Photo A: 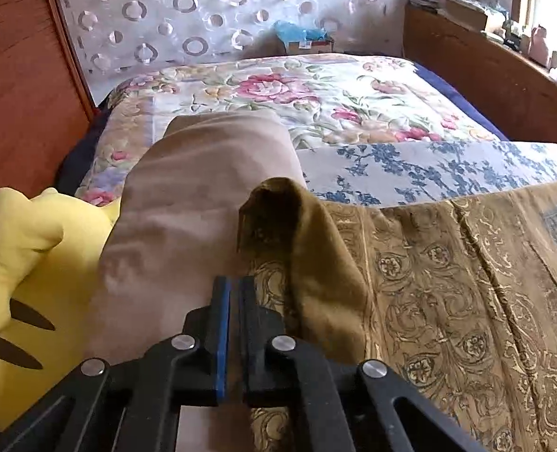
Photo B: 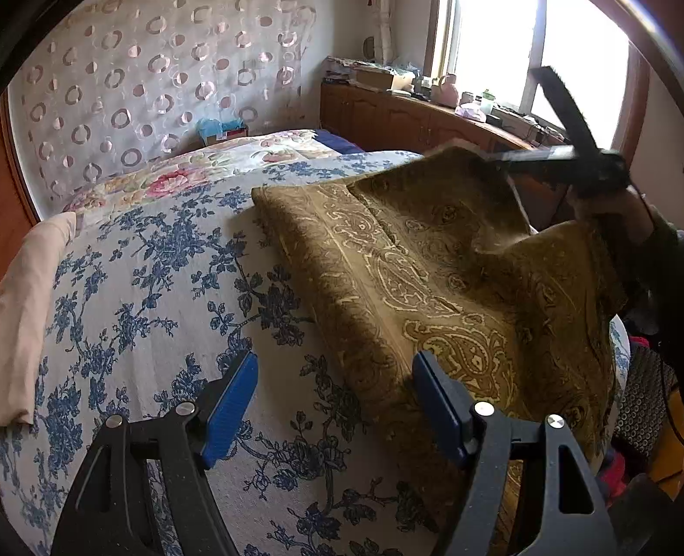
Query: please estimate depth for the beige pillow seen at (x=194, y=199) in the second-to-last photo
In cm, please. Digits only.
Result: 18
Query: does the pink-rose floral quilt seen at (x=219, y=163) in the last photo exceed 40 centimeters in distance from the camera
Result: Yes
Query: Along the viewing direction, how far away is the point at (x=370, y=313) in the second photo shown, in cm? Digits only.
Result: 14
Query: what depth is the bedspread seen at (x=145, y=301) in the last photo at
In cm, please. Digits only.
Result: 16
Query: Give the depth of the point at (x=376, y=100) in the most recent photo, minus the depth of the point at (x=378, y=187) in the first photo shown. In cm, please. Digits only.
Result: 125
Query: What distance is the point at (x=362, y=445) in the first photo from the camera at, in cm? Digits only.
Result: 5
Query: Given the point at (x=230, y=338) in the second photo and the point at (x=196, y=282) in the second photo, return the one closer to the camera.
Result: point at (x=230, y=338) in the second photo
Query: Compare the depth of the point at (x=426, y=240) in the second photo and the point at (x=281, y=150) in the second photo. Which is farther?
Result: point at (x=281, y=150) in the second photo
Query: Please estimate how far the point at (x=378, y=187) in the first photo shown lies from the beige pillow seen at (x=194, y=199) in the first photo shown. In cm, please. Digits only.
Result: 15
